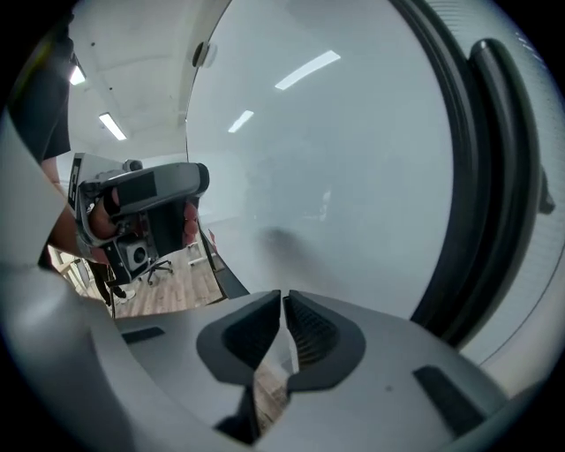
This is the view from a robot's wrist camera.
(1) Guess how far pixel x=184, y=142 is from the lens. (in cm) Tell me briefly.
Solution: 308.7 cm, roughly.
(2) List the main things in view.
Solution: whiteboard, gripper, handheld device, ceiling lights, office chair, floor
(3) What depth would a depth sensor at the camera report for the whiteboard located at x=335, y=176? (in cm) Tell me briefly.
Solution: It's about 9.3 cm away.
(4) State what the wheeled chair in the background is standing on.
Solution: a wood-look floor
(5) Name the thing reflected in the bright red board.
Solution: The board is white; it reflects ceiling lights.
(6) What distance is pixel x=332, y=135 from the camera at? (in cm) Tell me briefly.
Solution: Approximately 8.4 cm.
